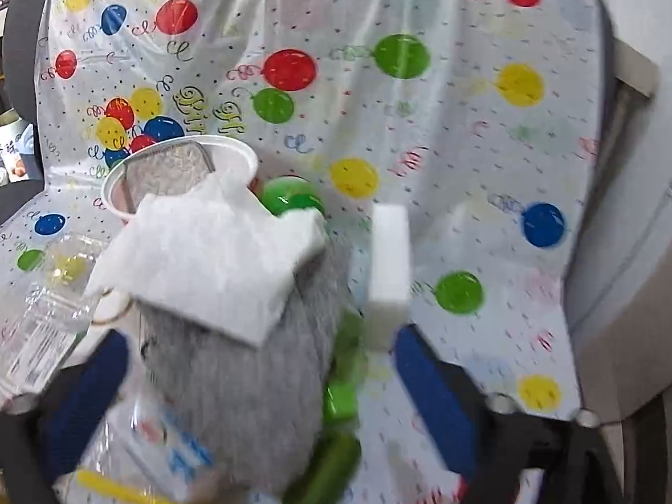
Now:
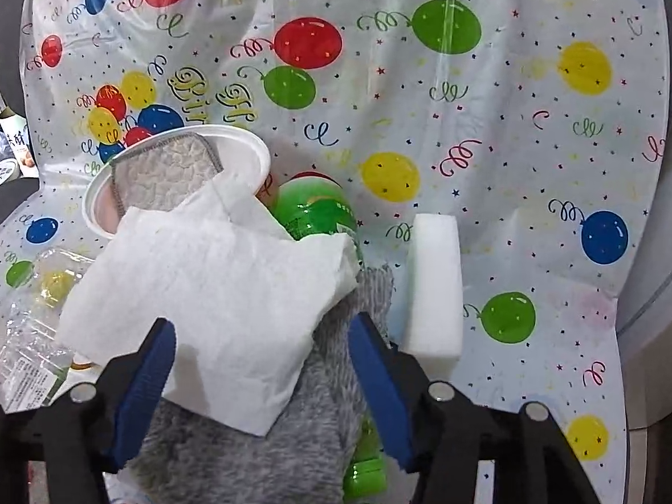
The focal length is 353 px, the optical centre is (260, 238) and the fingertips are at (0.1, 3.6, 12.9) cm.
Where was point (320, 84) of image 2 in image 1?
[298, 103]
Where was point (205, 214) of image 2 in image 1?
[209, 197]
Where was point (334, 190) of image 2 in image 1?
[308, 187]
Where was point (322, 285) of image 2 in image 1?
[299, 243]
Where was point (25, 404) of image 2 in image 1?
[46, 360]
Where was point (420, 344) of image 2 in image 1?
[378, 310]
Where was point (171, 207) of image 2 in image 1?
[182, 194]
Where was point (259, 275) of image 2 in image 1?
[252, 238]
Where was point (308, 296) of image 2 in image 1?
[289, 250]
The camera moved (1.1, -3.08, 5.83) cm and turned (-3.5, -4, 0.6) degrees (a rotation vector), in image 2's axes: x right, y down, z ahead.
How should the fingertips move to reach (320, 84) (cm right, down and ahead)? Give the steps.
Match in image 1: (298, 103)
Lens distortion: small
Without the rotation = (298, 103) rotated by (3.5, 4, -0.6) degrees = (323, 76)
Shift in y = 76 − 84 = -8 px, too small to triangulate
Estimated depth ≈ 24.6 cm
Right of the camera ≈ 4.5 cm
Down from the camera ≈ -11.6 cm
From the fingertips = (right, down, depth) − fingertips = (4.5, -11.6, 24.6) − (0.1, 3.6, 12.9) = (4.4, -15.2, 11.7) cm
Would closing now pinch that exact spot? no
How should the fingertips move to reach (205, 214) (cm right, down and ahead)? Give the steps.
Match in image 1: (209, 197)
Lens distortion: small
Without the rotation = (209, 197) rotated by (3.5, 4, -0.6) degrees = (233, 176)
Shift in y = 176 − 214 = -38 px
Pixels from centre = 176 − 238 = -62 px
Depth = (focal length × move down − pixels from centre × move ahead) / shift = (353 × (-3.08) − (-62) × 5.83) / (-38) = (-1087.24 − (-361.46)) / (-38) = -725.78 / (-38) = 19.1 cm
Right of the camera = (x − centre x) × depth / focal length = (205 − 260) × 19.1 / 353 = -3.0 cm
Down from the camera = (y − centre y) × depth / focal length = (214 − 238) × 19.1 / 353 = -1.3 cm
From the fingertips = (right, down, depth) − fingertips = (-3.0, -1.3, 19.1) − (0.1, 3.6, 12.9) = (-3.1, -4.9, 6.2) cm
Would closing now pinch that exact spot? no
